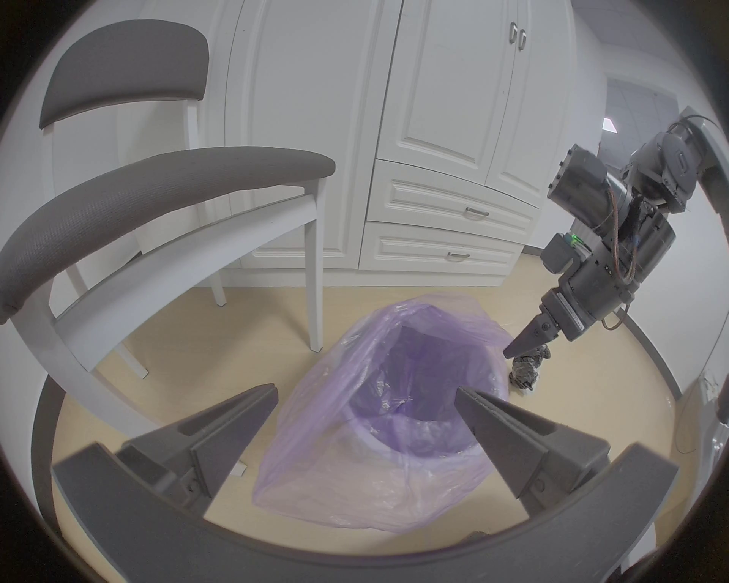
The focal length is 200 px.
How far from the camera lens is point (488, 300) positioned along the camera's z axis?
808 millimetres

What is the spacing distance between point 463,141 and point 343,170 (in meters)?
0.378

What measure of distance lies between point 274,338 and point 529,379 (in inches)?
27.64

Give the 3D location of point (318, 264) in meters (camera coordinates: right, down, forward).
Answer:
(-0.081, -0.049, 0.345)

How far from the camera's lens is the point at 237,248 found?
16.7 cm

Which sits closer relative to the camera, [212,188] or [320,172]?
[212,188]

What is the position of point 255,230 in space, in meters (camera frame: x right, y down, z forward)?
(-0.112, -0.064, 0.183)

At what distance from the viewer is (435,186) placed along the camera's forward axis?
1.771ft

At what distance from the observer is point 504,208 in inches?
24.59

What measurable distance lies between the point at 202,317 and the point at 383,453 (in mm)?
637

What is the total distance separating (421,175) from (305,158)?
1.467 ft

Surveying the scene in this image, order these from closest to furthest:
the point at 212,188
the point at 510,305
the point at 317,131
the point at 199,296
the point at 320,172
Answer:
the point at 212,188
the point at 320,172
the point at 317,131
the point at 199,296
the point at 510,305

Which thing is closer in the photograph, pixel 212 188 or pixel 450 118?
pixel 212 188

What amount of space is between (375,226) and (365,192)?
11.1 centimetres

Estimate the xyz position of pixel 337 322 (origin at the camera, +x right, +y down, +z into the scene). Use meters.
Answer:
(-0.081, 0.093, 0.595)

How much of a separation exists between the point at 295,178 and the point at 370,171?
0.385m

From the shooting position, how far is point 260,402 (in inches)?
2.97

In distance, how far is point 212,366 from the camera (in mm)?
400

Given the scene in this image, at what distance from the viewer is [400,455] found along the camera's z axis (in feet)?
0.487

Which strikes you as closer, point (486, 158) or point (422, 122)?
point (422, 122)

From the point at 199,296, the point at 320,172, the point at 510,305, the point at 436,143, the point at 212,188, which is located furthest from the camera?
the point at 510,305

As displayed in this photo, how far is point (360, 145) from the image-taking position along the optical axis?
1.450 ft

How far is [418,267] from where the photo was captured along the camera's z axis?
73.6 centimetres
